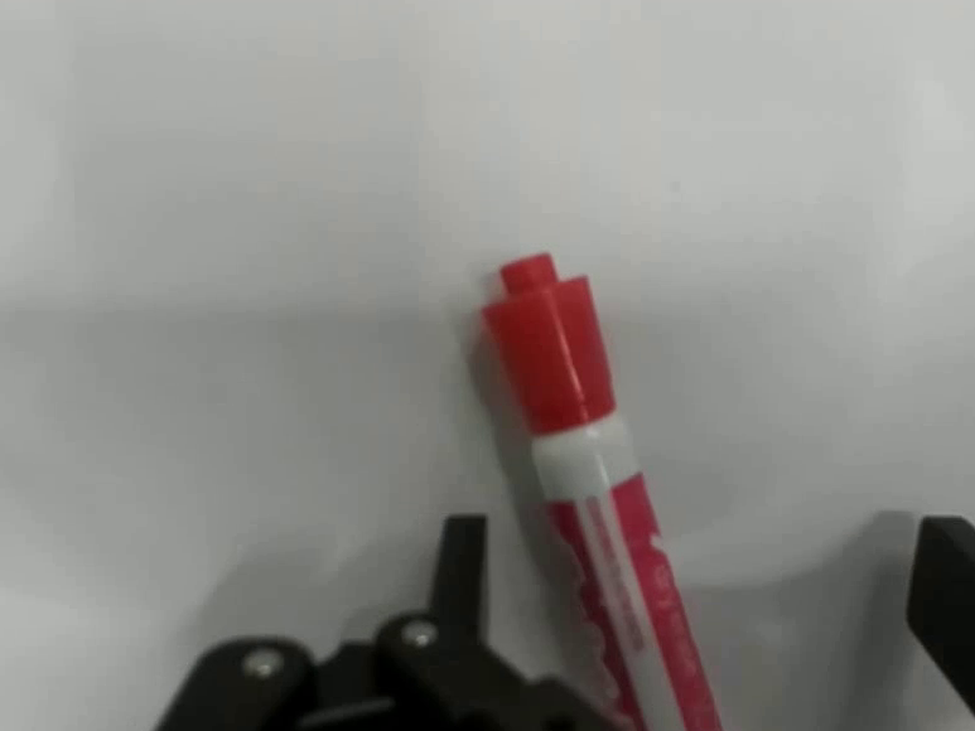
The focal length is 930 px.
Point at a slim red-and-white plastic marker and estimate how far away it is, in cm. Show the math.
Location: (545, 319)
Edge pixels: (555, 529), (648, 501)
Size in pixels = sqrt((648 - 555)^2 + (529 - 501)^2) = 97 px
Real size ≈ 1.6 cm
Depth = focal length * real size / size in pixels = 930 * 1.6 / 97 = 15.3 cm
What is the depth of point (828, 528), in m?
0.17
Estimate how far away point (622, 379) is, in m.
0.17
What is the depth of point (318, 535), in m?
0.17
